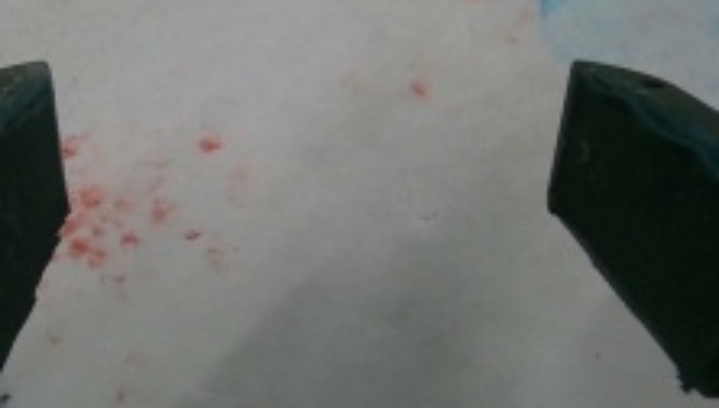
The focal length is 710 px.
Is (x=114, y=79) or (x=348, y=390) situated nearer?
(x=348, y=390)

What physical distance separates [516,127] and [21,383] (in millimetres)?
106

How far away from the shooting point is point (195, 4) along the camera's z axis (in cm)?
16.5

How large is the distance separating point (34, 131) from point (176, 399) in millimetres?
55

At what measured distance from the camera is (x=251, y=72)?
0.154 meters

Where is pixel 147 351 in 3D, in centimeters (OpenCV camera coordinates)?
(-3.9, 2.7, 12.7)

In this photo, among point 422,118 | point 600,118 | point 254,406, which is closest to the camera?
point 600,118

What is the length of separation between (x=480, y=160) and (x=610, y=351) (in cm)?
4.1

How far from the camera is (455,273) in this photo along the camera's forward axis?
13.0 cm

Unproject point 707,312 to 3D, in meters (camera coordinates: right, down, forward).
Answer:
(0.036, 0.011, 0.079)

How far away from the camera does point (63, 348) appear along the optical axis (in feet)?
0.419

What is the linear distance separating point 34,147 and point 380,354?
67 mm

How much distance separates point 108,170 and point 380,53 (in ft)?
0.211

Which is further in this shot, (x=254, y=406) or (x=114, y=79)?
(x=114, y=79)

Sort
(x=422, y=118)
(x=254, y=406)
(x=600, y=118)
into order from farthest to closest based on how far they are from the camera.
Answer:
(x=422, y=118) > (x=254, y=406) > (x=600, y=118)

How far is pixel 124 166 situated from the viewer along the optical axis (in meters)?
0.145

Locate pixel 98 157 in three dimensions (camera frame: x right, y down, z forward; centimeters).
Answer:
(-5.7, -1.0, 14.7)

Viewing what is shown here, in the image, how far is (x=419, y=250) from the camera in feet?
0.436

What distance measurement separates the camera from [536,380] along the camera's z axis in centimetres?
12.1

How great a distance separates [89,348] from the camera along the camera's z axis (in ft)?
0.418

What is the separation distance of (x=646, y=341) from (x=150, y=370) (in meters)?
0.084

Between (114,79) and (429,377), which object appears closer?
(429,377)

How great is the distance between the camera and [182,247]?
0.136 m
